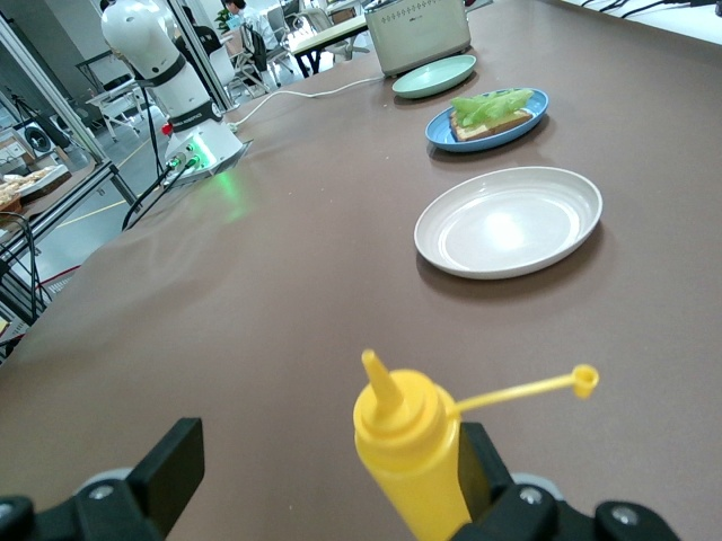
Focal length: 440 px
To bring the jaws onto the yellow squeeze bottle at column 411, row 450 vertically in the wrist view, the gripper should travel eleven millimetres down.
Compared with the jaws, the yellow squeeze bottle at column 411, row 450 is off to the right.
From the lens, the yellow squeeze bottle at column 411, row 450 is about one hundred seventy millimetres away.
